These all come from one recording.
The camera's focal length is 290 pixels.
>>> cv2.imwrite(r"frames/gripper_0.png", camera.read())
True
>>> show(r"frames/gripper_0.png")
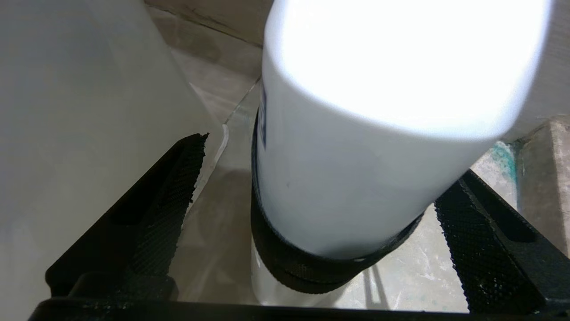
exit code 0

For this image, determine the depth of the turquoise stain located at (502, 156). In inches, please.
Approximately 12.9 inches.
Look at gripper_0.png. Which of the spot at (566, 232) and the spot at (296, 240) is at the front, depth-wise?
The spot at (296, 240).
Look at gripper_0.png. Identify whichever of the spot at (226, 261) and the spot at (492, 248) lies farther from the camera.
The spot at (226, 261).
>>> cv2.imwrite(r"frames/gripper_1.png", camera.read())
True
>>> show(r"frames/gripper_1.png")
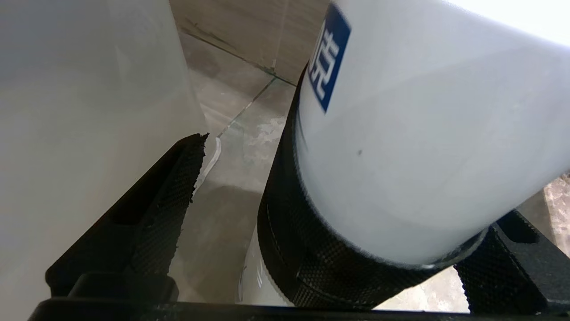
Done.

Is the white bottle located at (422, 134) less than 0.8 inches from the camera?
No.
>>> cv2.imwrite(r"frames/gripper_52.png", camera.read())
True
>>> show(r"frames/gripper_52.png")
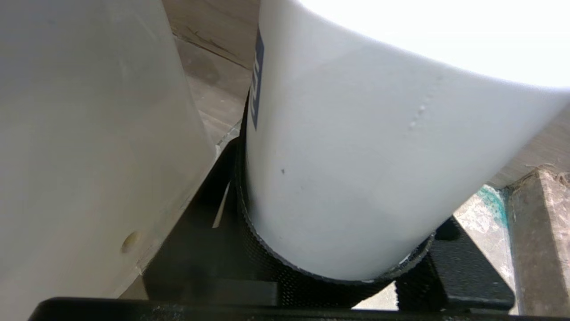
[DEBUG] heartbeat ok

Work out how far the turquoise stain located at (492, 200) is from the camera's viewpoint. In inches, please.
Approximately 12.8 inches.
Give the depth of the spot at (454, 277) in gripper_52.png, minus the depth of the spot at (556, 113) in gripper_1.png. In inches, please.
1.2 inches.
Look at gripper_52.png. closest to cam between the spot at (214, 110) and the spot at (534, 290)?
The spot at (534, 290).
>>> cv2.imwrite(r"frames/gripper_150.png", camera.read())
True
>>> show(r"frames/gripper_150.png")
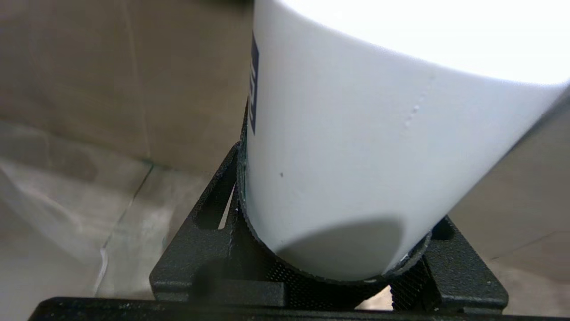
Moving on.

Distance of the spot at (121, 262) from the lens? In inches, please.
Approximately 14.6 inches.
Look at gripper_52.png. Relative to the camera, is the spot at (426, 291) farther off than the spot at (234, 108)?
No.
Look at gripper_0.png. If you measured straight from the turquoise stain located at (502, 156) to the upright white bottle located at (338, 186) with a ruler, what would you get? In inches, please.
Approximately 14.0 inches.
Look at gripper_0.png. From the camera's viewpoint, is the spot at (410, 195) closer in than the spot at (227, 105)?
Yes.
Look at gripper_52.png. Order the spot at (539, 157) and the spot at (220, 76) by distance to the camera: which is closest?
The spot at (539, 157).
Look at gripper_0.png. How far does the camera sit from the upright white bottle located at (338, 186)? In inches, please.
Approximately 2.6 inches.
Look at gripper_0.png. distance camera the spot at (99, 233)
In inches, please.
Approximately 2.8 inches.
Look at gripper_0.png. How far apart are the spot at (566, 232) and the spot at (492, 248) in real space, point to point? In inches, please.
Approximately 10.0 inches.
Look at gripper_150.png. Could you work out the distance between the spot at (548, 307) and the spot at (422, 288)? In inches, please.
Approximately 21.1 inches.
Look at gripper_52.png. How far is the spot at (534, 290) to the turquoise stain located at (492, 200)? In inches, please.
Approximately 4.0 inches.
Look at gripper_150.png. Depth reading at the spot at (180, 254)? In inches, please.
Approximately 2.8 inches.
